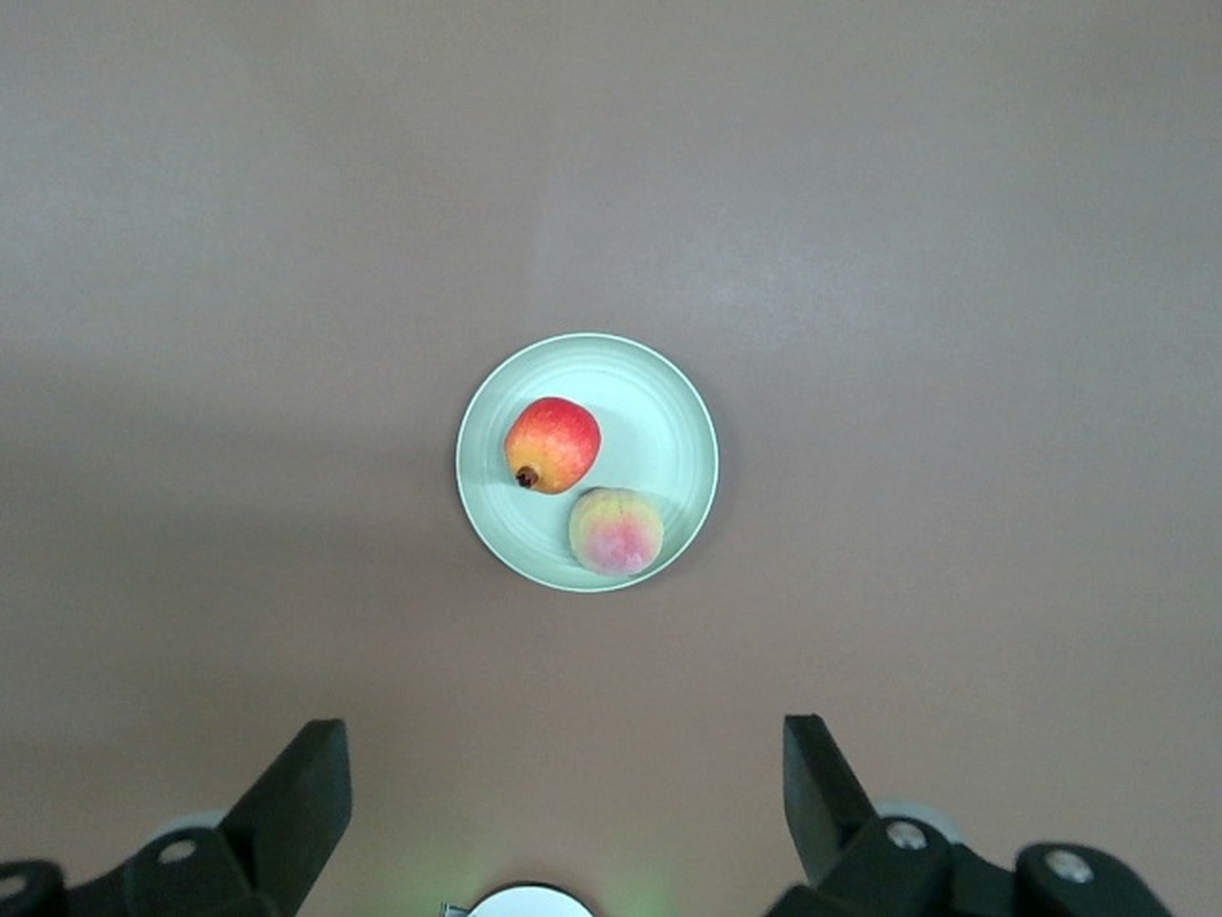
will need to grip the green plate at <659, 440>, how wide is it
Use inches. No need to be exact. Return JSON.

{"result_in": 9}

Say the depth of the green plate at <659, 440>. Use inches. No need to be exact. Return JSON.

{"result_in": 26}

